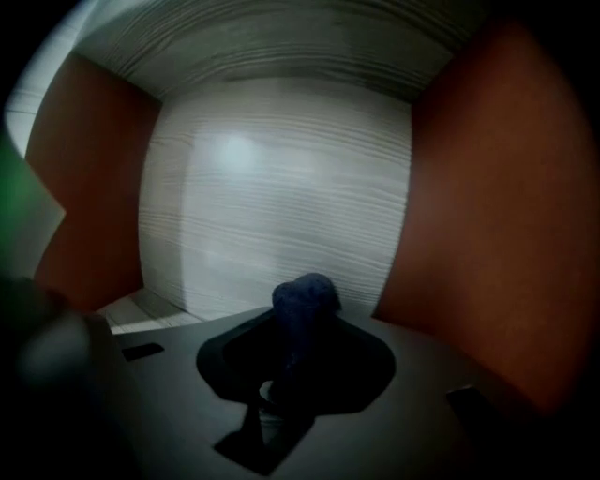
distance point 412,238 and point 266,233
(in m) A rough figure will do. It comes to 0.11 m.
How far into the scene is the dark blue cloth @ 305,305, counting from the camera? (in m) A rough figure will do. Approximately 0.10 m.
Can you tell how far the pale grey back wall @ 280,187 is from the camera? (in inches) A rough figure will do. Roughly 4 in from the viewpoint.
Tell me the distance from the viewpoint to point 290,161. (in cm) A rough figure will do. It's roughly 9 cm from the lens.
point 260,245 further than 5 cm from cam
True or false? True.
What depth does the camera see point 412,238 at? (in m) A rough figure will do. About 0.09 m.
